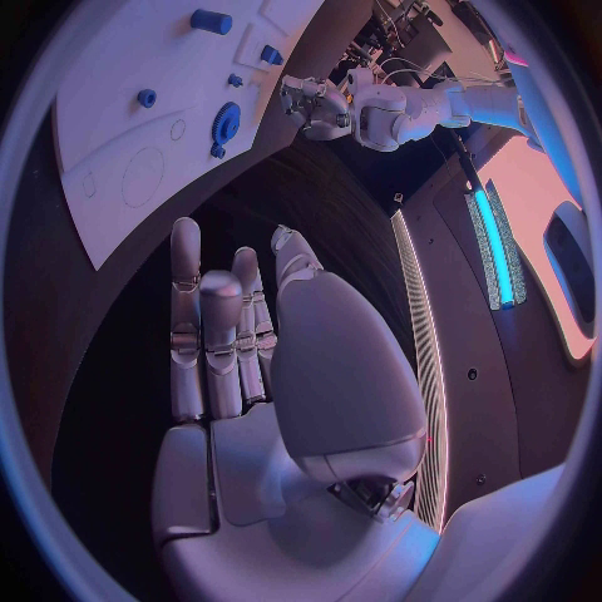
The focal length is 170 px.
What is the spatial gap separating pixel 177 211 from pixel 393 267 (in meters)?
2.054

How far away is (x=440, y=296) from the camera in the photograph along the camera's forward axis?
4.427ft

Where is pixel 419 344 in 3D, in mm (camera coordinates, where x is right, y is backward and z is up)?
(1193, -1366, -338)

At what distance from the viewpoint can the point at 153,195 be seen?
16.4 cm

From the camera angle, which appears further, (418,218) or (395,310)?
(418,218)

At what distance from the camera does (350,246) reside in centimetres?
135.4

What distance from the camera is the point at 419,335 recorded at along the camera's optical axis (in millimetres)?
1406

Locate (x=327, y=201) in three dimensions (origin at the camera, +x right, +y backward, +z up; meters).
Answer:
(0.287, -1.419, 0.720)

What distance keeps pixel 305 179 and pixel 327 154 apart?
1089 mm

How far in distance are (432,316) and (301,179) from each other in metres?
1.619

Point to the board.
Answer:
[113, 152]

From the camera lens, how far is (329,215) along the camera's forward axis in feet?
4.368

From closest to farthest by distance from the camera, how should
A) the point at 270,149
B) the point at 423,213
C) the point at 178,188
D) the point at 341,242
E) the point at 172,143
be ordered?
the point at 172,143 → the point at 178,188 → the point at 270,149 → the point at 341,242 → the point at 423,213

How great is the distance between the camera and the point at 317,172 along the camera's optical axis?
1.546 m

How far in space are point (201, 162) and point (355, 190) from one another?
7.479 feet

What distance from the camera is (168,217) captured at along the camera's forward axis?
23.6cm

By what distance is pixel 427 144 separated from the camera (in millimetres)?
1745

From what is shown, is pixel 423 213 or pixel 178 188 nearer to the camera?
pixel 178 188
